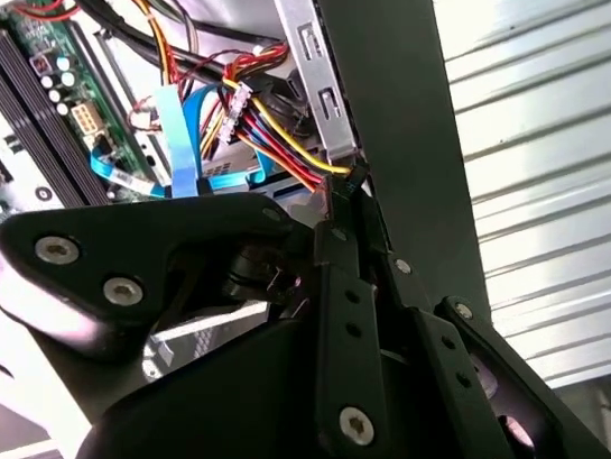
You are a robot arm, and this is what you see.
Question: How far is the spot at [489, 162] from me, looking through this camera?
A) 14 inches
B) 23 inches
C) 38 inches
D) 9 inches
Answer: A

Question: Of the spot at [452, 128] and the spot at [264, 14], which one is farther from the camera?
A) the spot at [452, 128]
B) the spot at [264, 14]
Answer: B

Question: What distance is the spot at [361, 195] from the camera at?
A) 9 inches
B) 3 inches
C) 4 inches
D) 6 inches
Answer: D

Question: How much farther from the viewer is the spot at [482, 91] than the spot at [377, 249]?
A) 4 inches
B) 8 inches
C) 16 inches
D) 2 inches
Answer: B

